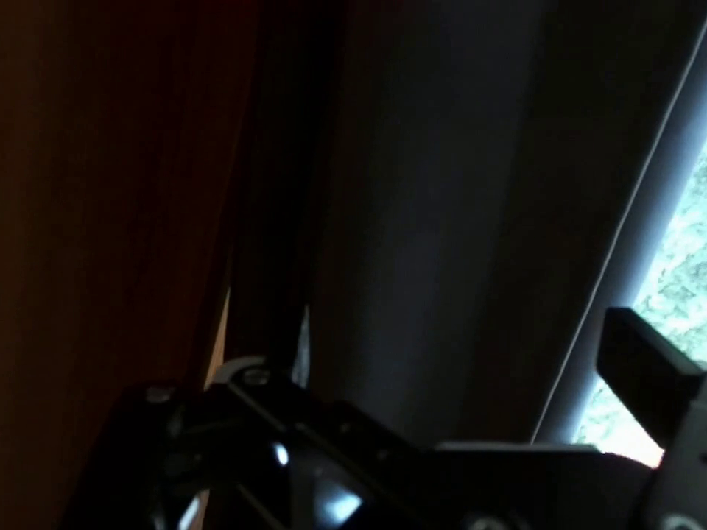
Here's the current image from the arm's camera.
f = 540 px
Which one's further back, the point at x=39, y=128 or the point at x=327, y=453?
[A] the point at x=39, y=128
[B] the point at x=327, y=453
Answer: A
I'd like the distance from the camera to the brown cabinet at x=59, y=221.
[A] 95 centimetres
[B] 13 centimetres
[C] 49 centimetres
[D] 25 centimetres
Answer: C
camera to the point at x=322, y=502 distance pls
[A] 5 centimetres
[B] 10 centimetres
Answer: B
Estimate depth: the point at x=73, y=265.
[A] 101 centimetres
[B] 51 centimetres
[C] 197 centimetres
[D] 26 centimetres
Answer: B
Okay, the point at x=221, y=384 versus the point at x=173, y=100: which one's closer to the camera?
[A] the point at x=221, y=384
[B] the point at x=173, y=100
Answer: A
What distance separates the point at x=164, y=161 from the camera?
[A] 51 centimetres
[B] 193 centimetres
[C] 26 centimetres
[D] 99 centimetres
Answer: A
